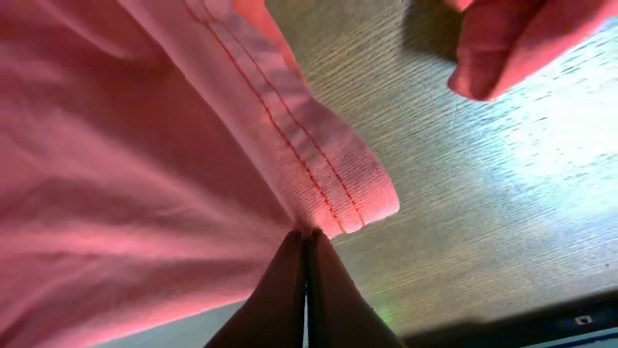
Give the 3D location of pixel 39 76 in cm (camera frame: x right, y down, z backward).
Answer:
(-14.9, -5.4, -17.3)

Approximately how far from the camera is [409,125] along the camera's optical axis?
174 millimetres

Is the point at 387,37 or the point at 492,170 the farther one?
the point at 492,170

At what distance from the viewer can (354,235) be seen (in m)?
0.218

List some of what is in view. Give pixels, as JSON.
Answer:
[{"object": "hem", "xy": [328, 188]}]

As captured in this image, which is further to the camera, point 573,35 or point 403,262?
point 403,262

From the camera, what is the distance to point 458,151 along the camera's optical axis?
7.08 inches

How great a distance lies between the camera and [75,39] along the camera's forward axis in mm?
162

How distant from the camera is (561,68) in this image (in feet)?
0.505

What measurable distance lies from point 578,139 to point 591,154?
0.53 inches

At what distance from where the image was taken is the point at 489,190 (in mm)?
192

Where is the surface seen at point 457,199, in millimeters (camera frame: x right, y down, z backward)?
(95, 17, -196)

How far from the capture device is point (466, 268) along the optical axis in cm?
22.5

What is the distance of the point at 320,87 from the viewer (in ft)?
0.551

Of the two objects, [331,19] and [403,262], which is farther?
[403,262]

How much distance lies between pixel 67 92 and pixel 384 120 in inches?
7.06

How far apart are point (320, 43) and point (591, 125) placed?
15.1 cm

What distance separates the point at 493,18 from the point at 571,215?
147 millimetres
